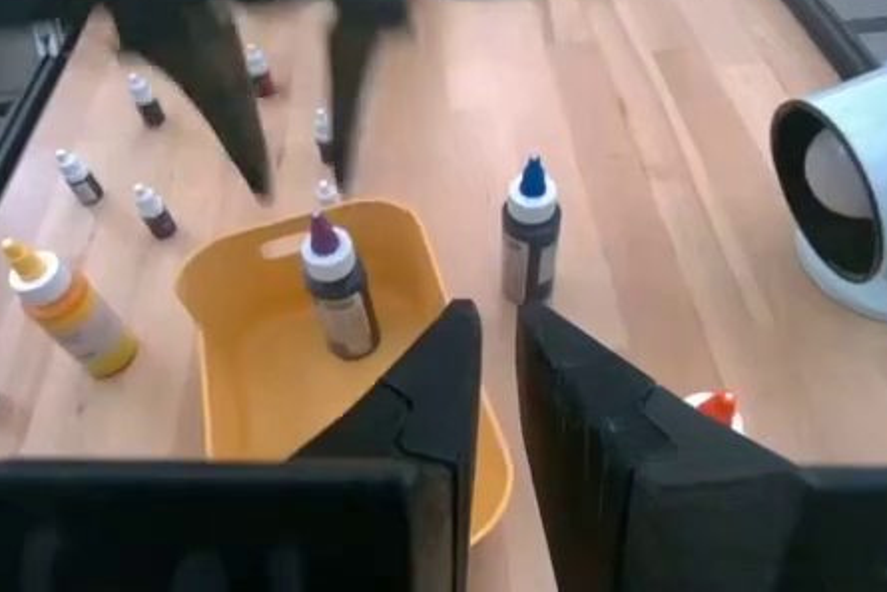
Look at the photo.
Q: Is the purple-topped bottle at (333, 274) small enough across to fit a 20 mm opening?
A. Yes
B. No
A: B. No
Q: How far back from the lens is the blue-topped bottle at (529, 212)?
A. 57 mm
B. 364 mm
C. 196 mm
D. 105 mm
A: B. 364 mm
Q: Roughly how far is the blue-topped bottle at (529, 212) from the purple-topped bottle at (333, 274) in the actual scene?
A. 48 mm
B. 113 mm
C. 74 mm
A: B. 113 mm
